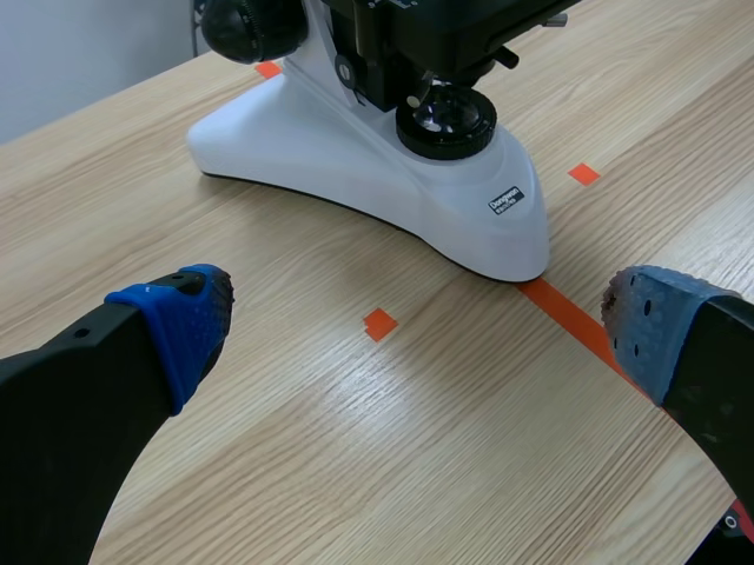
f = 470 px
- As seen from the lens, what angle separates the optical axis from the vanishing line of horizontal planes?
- Around 56°
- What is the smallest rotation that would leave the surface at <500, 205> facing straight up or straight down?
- Around 21°
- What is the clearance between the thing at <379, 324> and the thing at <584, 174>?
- Around 7.7 inches
